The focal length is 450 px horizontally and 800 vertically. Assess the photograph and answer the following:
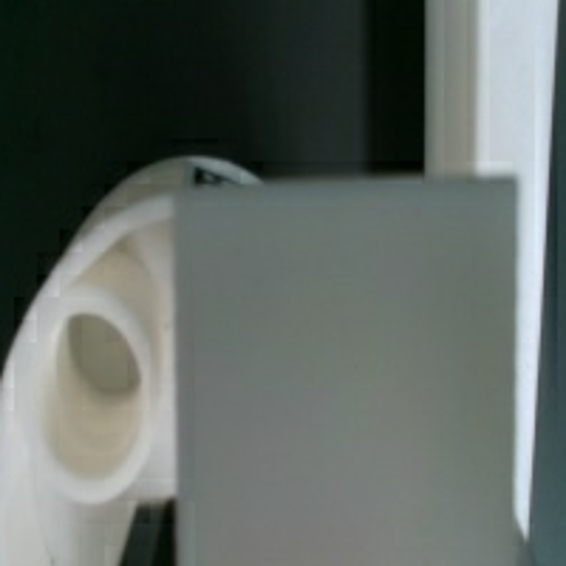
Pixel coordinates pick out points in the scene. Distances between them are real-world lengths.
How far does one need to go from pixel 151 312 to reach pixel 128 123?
0.033 meters

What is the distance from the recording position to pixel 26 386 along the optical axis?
0.352 ft

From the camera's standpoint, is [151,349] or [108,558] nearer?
[151,349]

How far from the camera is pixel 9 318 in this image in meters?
0.133

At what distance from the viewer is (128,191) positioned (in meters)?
0.123

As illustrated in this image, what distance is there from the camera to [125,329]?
104mm

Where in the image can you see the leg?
(352,406)

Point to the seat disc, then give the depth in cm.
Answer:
(97,377), 13.2 cm

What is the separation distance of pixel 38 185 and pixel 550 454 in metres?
0.182

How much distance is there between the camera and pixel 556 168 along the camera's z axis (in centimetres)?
14.7

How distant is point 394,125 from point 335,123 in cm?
1.9

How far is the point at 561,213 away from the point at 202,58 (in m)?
0.121

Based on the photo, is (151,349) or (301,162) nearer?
(151,349)

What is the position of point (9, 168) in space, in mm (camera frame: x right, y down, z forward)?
(-76, -18, 126)

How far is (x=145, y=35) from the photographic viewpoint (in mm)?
124

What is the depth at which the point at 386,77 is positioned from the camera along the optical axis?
0.134m

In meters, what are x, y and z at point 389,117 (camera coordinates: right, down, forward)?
(0.032, -0.028, 0.136)

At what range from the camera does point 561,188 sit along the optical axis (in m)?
0.149
